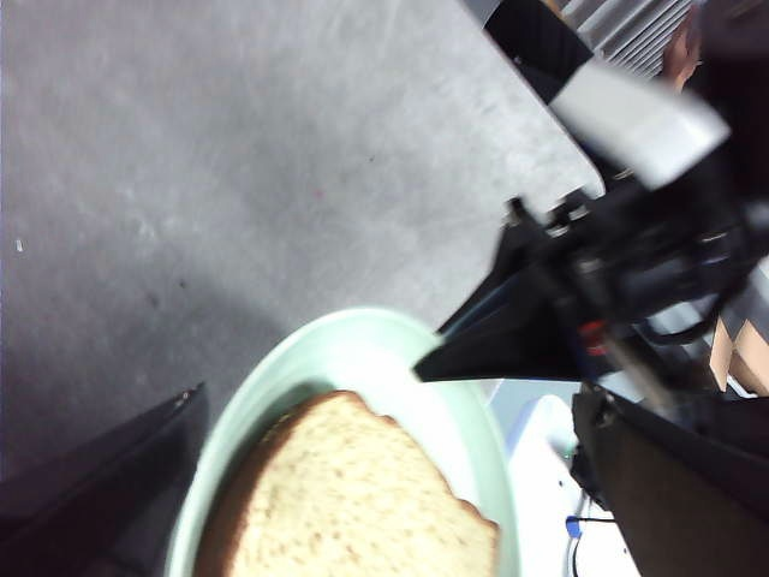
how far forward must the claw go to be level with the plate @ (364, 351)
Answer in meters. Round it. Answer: 0.09
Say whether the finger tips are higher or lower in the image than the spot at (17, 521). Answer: higher
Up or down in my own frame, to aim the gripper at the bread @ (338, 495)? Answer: down
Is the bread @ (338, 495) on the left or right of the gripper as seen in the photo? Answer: left
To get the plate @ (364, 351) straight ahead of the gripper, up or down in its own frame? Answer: down
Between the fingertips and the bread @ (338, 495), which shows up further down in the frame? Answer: the bread @ (338, 495)
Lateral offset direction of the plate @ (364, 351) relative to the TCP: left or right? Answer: left
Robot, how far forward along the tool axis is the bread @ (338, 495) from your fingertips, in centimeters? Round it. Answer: 2
